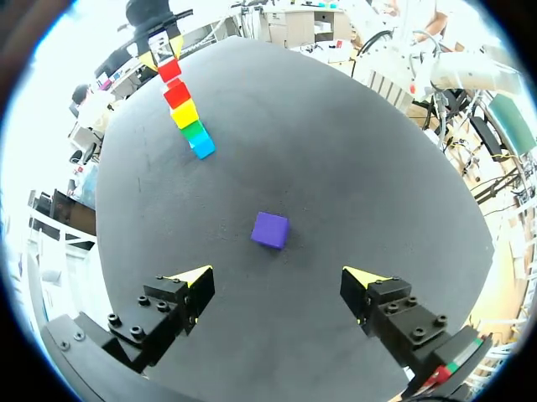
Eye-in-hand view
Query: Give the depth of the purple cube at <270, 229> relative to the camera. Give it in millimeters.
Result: approximately 173 mm
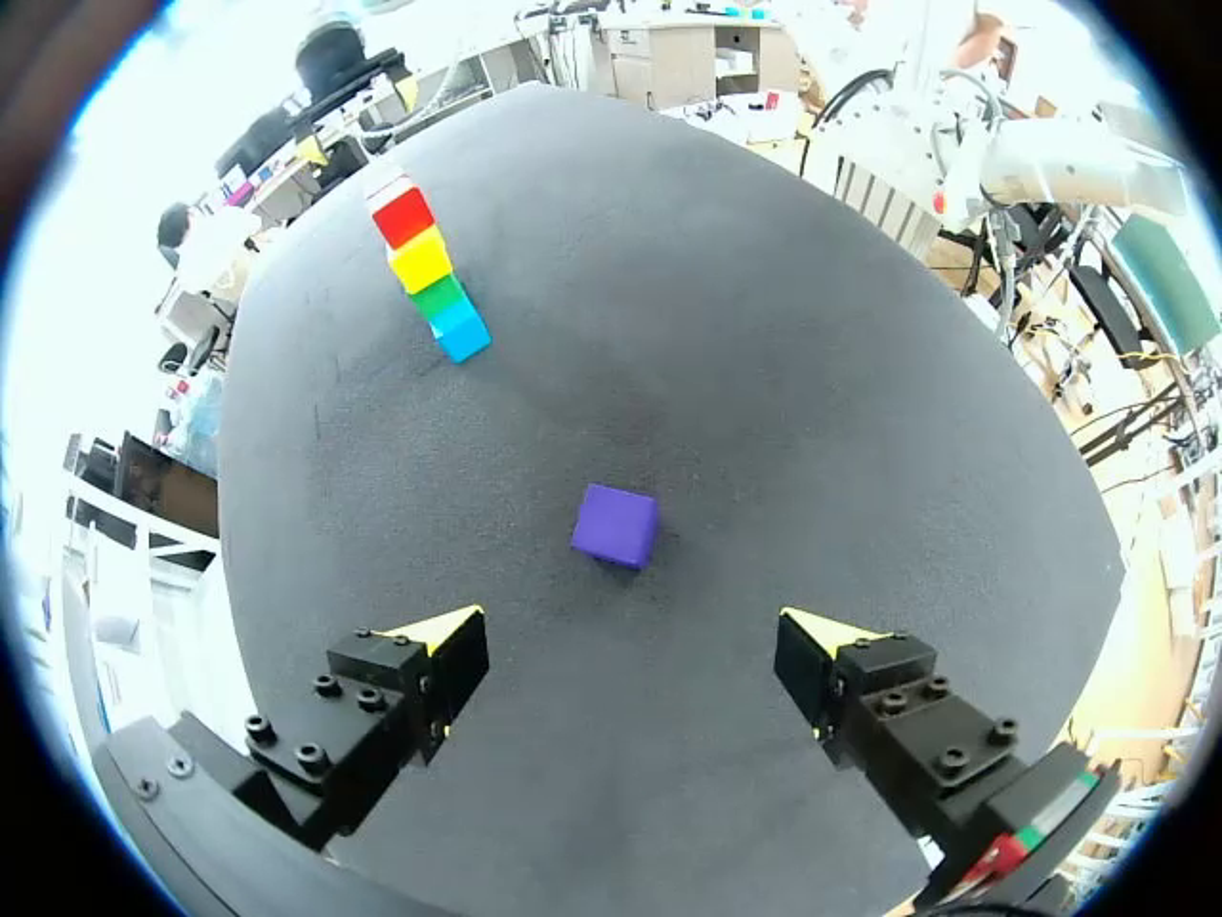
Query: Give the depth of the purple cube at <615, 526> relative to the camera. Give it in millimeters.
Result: approximately 173 mm
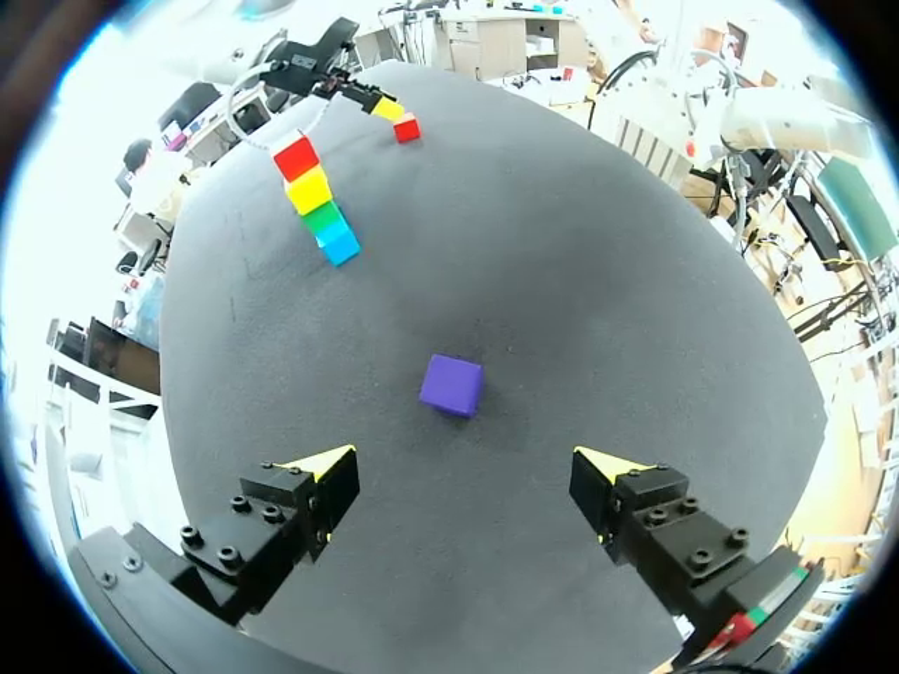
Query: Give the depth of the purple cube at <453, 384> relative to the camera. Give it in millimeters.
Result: approximately 173 mm
